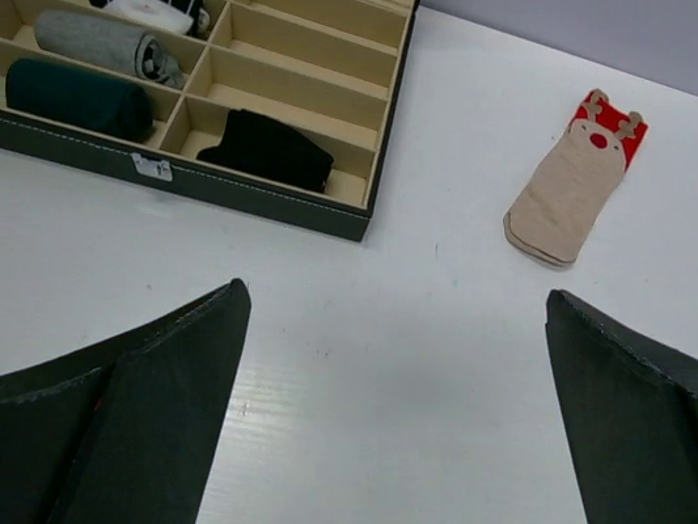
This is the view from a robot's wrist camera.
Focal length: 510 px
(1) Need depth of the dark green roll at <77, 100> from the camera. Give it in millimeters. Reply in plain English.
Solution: The distance between the lens and the dark green roll at <77, 100> is 374 millimeters.
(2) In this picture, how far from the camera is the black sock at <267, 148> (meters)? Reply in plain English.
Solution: In camera coordinates, the black sock at <267, 148> has a depth of 0.407 meters.
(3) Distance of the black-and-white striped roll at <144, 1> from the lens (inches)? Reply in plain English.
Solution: The black-and-white striped roll at <144, 1> is at a depth of 17.0 inches.
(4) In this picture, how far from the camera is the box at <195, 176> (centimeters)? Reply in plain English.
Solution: Looking through the camera, the box at <195, 176> is about 39.1 centimeters away.
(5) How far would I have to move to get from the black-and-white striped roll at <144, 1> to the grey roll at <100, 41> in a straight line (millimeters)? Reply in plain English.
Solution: The distance from the black-and-white striped roll at <144, 1> to the grey roll at <100, 41> is 61 millimeters.
